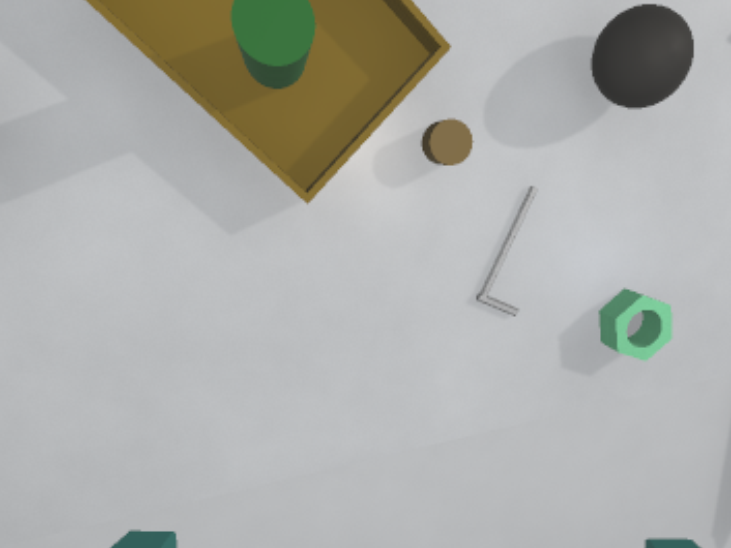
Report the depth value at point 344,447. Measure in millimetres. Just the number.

237

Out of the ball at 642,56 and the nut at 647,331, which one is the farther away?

nut

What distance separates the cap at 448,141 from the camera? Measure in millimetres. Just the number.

206

